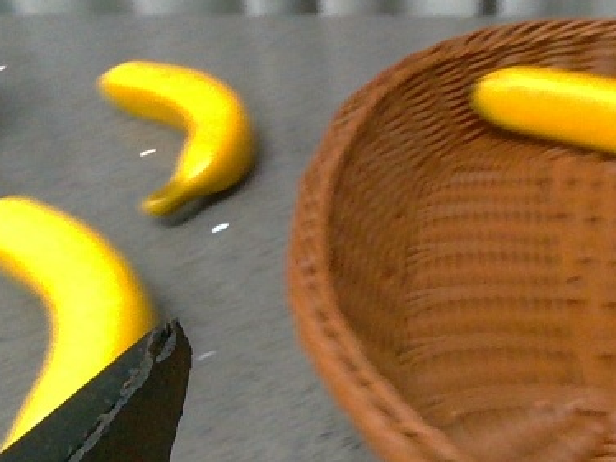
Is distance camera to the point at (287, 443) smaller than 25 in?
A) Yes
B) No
A
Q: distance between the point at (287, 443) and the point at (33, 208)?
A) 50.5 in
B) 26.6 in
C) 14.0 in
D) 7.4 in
D
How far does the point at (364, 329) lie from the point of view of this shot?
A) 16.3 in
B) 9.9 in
B
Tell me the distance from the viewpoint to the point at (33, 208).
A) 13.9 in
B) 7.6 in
A
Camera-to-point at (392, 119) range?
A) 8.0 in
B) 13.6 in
B
